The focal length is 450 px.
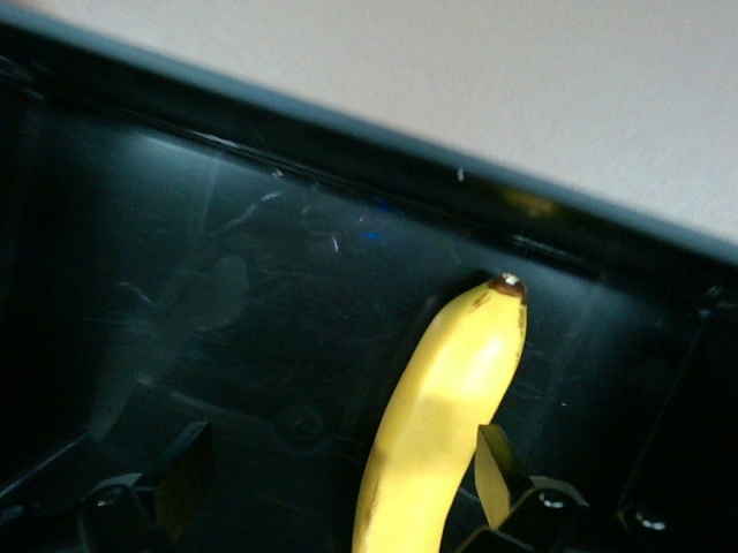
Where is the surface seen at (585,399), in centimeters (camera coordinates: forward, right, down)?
(19.5, 9.3, 5.2)

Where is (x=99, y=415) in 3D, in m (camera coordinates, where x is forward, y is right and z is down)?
(0.203, -0.125, 0.061)

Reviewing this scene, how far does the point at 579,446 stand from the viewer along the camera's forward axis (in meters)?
0.198

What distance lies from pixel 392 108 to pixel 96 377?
0.176m

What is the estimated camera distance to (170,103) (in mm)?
180

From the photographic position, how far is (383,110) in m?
0.181

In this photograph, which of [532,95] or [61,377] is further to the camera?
[61,377]

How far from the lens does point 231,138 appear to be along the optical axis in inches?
7.22

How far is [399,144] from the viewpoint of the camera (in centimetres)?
17.9

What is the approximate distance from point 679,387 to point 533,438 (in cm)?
6.6

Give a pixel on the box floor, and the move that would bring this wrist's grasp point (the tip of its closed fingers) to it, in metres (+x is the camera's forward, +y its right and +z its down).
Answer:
[231, 288], offset (0.029, -0.051, -0.059)

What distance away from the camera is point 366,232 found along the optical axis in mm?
187

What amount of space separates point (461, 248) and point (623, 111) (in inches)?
3.32

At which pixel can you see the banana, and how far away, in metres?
[444, 427], 0.154 metres

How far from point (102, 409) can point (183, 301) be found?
65 millimetres

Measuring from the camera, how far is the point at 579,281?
0.187 metres

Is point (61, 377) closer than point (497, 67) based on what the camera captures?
No

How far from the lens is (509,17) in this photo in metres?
0.175
